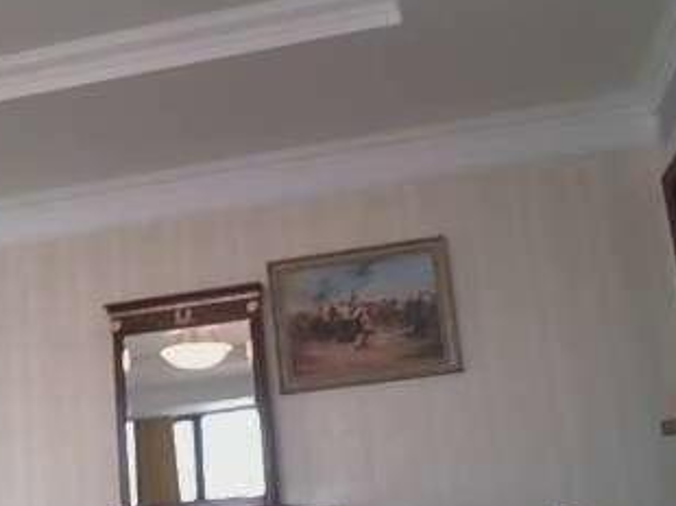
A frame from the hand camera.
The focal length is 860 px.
Let me know whether point (653, 498) is farther from the camera than 5 ft. Yes
How far is point (29, 496) to point (413, 188)? Roughly is fine. 7 ft
I want to know how far point (443, 210) is from the camera. Roughly is fine. 12 ft
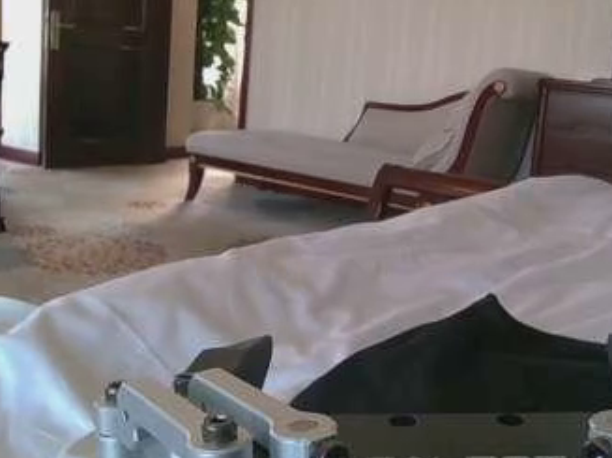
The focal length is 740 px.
Let me know whether point (365, 131) is farther from the camera than 5.9 ft. Yes
How far is point (487, 116) to point (236, 71)? Roughly is fine. 9 ft
I want to know how far point (390, 156) is from the camera. Roughly is fine. 12 ft
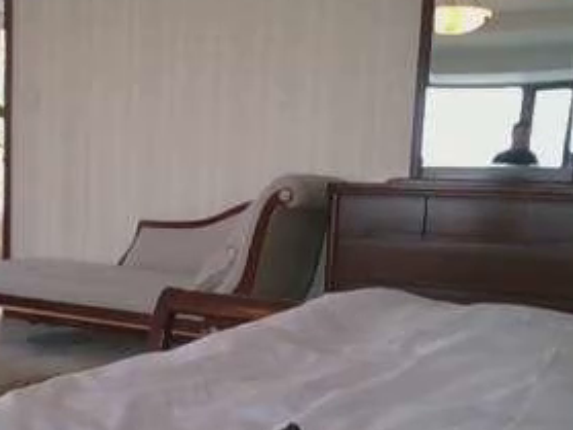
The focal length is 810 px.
Let me know whether point (498, 42) is farther from the camera than 5.7 ft. Yes
How far is point (300, 9) to point (231, 212)? Roughly is fine. 3 ft
I want to know how far point (409, 52) is from the camera. Roughly is fine. 12 ft
